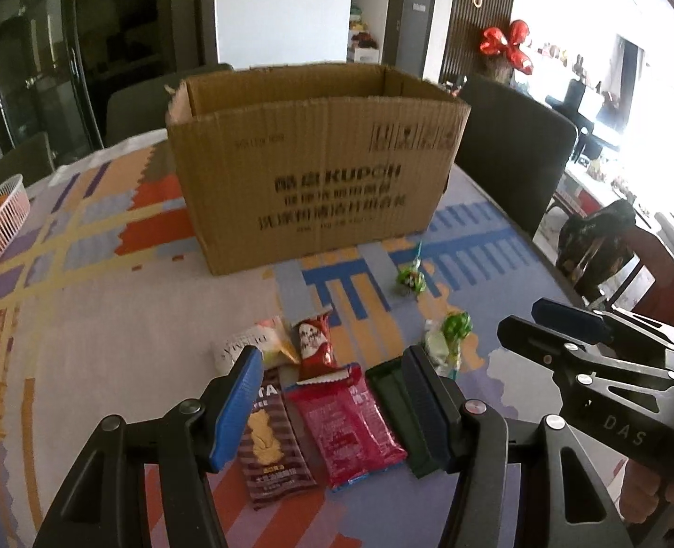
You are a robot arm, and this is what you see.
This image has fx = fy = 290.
Q: Need the camera-distance difference: the spot at [178, 54] minus the spot at [175, 289].
A: 0.733 metres.
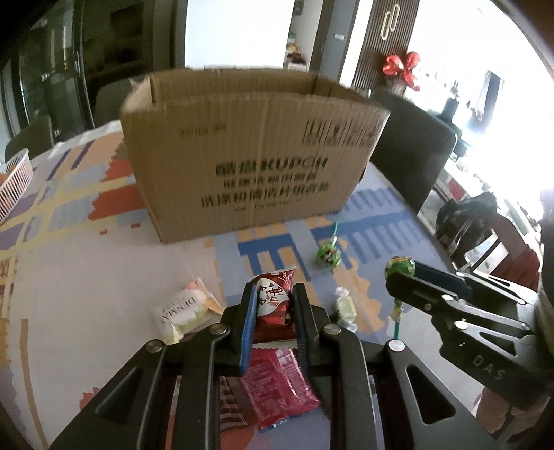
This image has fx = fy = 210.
Q: Need the camera-distance difference: the spot at [210, 208] minus the spot at [297, 142].
A: 0.030 metres.
